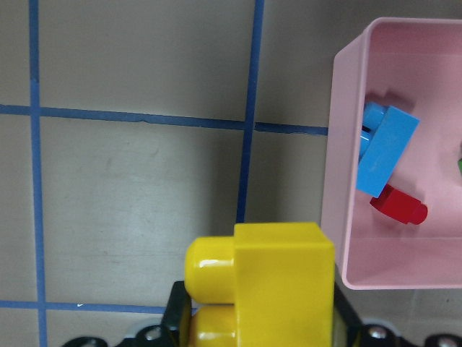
1. On which side should I place a label so it stays clear of the blue block near 388,128, left or right?
Left.
2. In a right-to-left scan of the image, is the red block near 393,202 met before or after the midpoint?
Before.
3. Tearing strips off a print of this image starting at its top, which of the red block near 393,202 or the blue block near 388,128 is torn away first?
The blue block.
